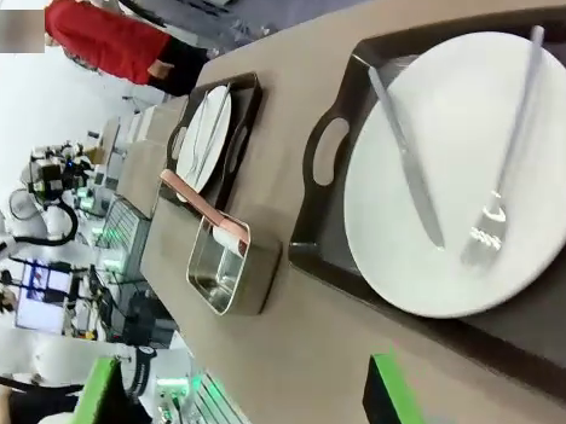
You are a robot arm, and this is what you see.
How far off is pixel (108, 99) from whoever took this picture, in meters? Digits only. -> 4.250
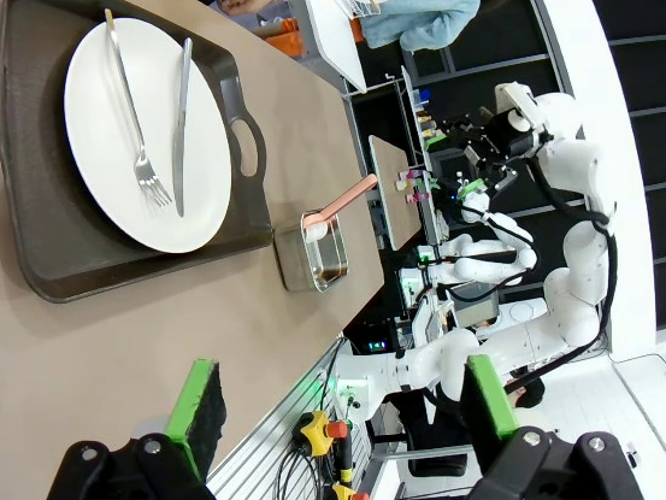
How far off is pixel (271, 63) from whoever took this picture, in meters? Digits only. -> 0.782
